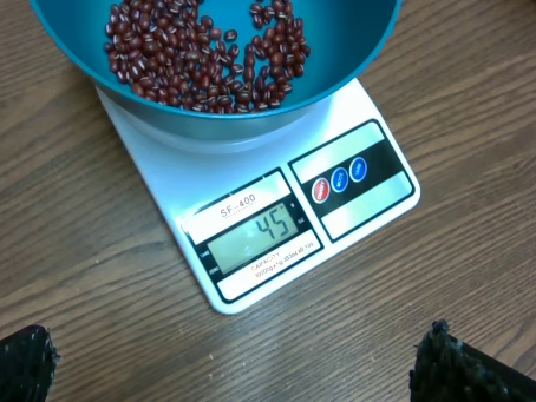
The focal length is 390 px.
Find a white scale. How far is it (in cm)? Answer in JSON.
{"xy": [275, 198], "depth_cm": 22.8}
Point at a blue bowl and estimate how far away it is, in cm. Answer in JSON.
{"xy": [348, 27], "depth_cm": 20.9}
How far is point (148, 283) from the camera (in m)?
0.23
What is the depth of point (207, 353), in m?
0.22
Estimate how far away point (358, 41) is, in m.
0.19
